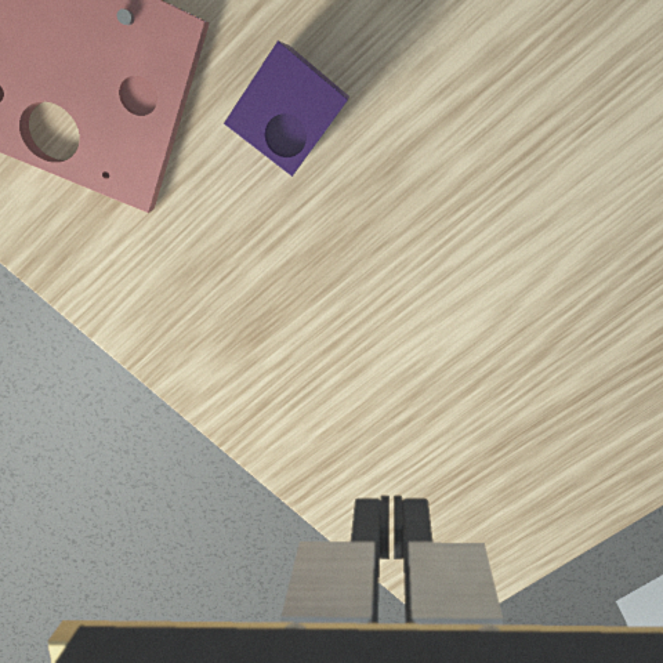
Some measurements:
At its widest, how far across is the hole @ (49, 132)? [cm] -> 4.6
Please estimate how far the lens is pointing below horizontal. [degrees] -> 66
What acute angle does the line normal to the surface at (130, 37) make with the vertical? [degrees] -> 0
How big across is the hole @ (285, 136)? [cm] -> 3.0
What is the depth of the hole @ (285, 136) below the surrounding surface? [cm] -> 0.9
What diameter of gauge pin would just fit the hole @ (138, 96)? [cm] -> 2.9
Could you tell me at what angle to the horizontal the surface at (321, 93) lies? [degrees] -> 0
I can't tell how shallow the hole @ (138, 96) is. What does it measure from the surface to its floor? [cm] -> 0.7
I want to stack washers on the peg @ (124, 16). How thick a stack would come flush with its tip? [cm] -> 0.7
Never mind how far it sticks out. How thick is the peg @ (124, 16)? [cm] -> 1.0
